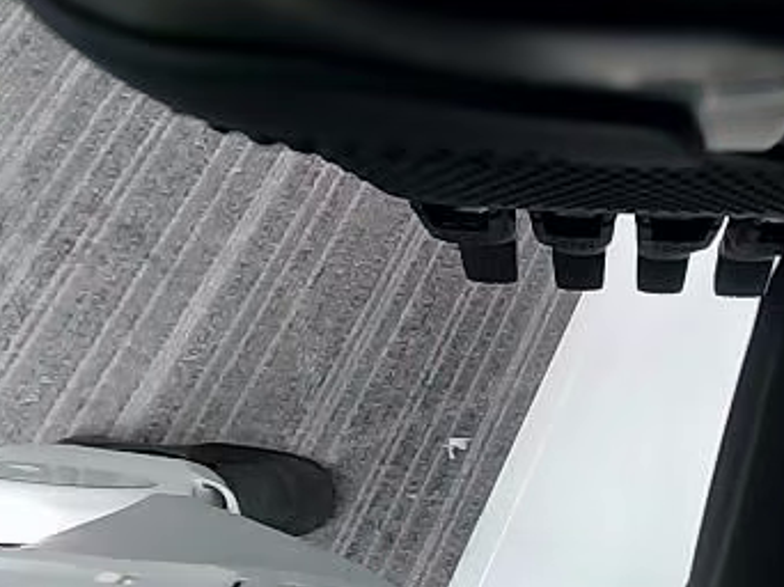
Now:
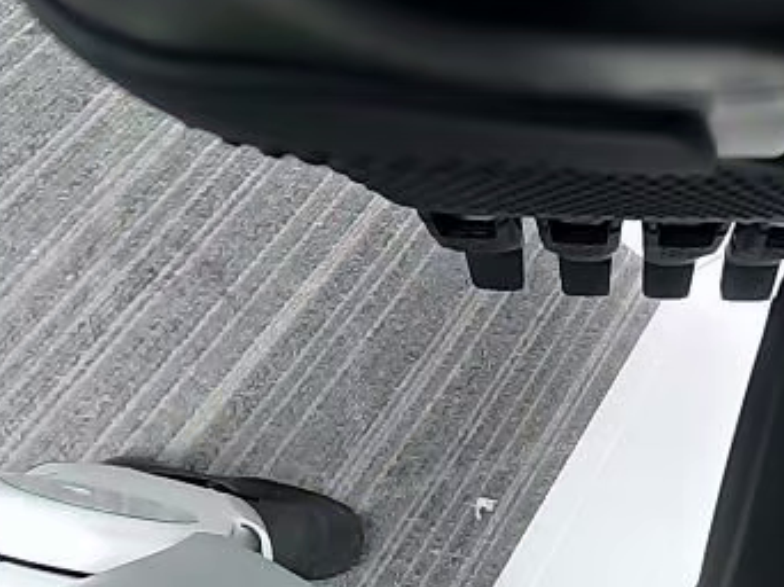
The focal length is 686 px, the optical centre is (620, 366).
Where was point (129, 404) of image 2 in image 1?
[70, 383]
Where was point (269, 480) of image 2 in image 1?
[228, 443]
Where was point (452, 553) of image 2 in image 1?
[430, 496]
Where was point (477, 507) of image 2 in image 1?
[450, 448]
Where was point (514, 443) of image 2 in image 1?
[480, 379]
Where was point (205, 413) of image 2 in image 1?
[150, 384]
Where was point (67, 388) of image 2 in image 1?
[3, 374]
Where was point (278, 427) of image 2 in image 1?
[229, 389]
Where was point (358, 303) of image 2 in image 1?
[293, 251]
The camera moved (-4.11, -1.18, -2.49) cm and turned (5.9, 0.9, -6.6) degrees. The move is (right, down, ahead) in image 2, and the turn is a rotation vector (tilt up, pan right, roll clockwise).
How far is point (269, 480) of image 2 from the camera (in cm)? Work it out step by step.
Match in image 1: (228, 443)
Lens distortion: small
Without the rotation = (228, 443) rotated by (-5.9, -0.9, 6.6) degrees = (198, 469)
Disparity in x = 198 - 269 = -71 px
Pixels from centre = 198 - 620 = -422 px
Depth = (focal length * move right - pixels from centre * move ahead) / disparity = (686 * (-4.11) - (-422) * (-2.49)) / (-71) = (-2819.46 - 1050.78) / (-71) = -3870.24 / (-71) = 54.5 cm
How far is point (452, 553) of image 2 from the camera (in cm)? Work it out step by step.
Match in image 1: (430, 496)
Lens distortion: small
Without the rotation = (430, 496) rotated by (-5.9, -0.9, 6.6) degrees = (395, 547)
Disparity in x = 395 - 452 = -57 px
Pixels from centre = 395 - 620 = -225 px
Depth = (focal length * move right - pixels from centre * move ahead) / disparity = (686 * (-4.11) - (-225) * (-2.49)) / (-57) = (-2819.46 - 560.25) / (-57) = -3379.71 / (-57) = 59.3 cm
